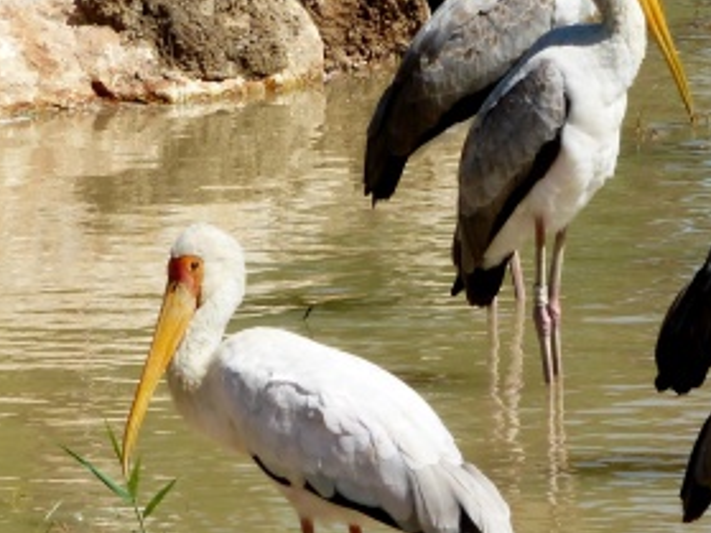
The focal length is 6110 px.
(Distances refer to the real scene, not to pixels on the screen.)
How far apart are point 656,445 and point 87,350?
8.79 feet

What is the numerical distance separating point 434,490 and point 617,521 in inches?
129

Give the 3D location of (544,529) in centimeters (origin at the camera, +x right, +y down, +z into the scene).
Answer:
(46, 64, 1494)

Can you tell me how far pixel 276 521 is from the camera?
1514 cm

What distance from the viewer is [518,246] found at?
734 inches

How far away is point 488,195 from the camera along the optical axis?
18.3 metres

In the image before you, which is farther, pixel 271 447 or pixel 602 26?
pixel 602 26

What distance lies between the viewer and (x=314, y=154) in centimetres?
2475

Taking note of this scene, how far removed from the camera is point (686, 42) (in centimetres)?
2842

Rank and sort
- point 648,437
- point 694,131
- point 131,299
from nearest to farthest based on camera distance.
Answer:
point 648,437
point 131,299
point 694,131

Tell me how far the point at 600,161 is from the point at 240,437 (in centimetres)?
606

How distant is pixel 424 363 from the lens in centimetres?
1833

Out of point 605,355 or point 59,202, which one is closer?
point 605,355

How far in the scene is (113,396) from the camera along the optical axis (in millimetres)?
17450

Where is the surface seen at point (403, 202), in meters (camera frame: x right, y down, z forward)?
(0.18, -0.24, 22.88)

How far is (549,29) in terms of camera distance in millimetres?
19899

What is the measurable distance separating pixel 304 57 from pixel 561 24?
26.4ft

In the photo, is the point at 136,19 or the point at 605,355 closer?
the point at 605,355

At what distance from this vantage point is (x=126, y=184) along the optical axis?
77.7ft

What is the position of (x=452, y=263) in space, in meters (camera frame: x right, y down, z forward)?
(0.33, -0.01, 20.78)

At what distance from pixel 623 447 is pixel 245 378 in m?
4.31

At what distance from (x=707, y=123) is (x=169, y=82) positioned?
135 inches

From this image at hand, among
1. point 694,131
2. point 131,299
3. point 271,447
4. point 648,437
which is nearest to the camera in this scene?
point 271,447
